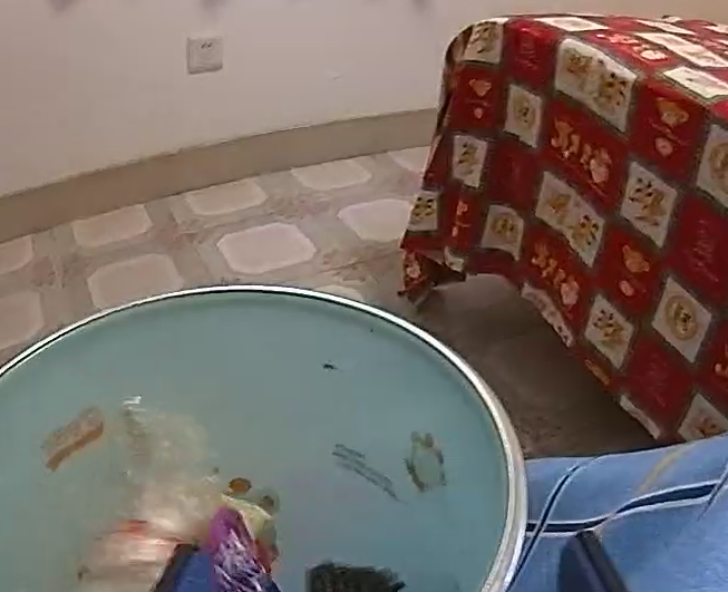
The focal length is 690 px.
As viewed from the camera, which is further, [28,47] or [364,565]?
[28,47]

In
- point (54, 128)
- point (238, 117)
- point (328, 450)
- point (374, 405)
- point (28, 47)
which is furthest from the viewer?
point (238, 117)

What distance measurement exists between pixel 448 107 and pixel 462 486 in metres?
0.87

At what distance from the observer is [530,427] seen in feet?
3.45

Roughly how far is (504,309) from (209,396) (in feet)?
3.37

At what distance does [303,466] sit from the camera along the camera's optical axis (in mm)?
347

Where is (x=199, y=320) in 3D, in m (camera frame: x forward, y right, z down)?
(0.308, -0.075, 0.010)

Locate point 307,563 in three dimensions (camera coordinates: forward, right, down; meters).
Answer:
(0.371, -0.033, 0.152)

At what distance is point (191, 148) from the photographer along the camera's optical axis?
5.529ft

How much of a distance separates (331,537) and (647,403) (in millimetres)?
605

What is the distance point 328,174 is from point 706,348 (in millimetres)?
1256

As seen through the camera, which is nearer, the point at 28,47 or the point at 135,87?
the point at 28,47

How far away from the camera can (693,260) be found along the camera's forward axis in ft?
2.32

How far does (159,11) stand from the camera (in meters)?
1.46

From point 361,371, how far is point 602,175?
24.19 inches

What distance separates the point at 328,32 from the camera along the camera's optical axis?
1.70 m

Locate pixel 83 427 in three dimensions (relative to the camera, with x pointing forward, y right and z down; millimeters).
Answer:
(299, -132, 59)

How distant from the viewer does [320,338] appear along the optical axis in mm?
310

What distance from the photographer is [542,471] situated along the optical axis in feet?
1.38

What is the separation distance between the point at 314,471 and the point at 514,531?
0.17 metres

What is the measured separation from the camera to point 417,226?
1178mm

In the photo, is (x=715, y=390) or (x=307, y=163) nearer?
(x=715, y=390)

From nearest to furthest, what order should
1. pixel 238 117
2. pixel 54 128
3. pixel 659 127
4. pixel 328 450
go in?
pixel 328 450, pixel 659 127, pixel 54 128, pixel 238 117
